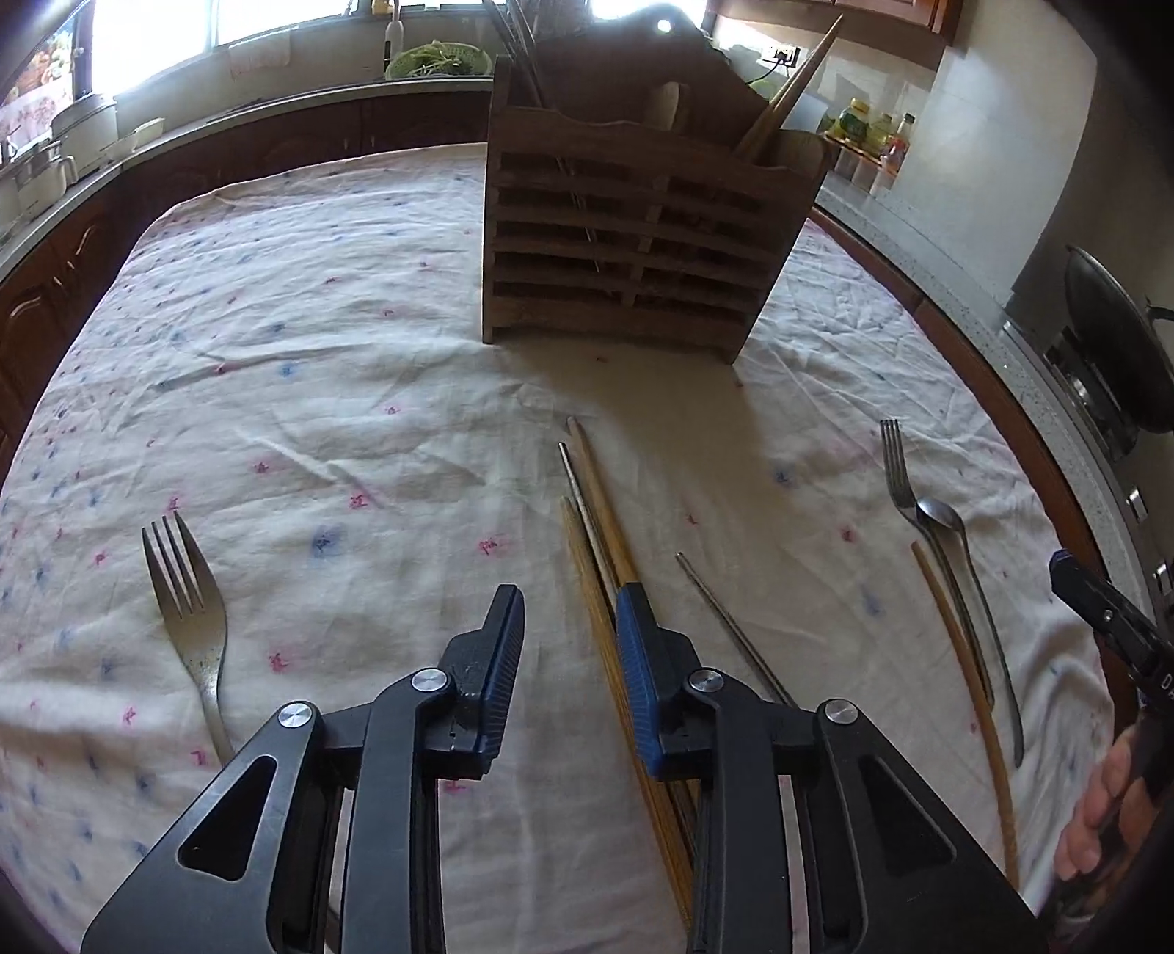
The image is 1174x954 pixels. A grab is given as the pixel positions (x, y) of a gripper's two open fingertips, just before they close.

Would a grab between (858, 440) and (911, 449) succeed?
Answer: Yes

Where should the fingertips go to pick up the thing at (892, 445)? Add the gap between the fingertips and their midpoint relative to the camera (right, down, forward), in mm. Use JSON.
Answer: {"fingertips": [[866, 444], [907, 448]], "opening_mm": 43, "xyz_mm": [189, -21, 216]}

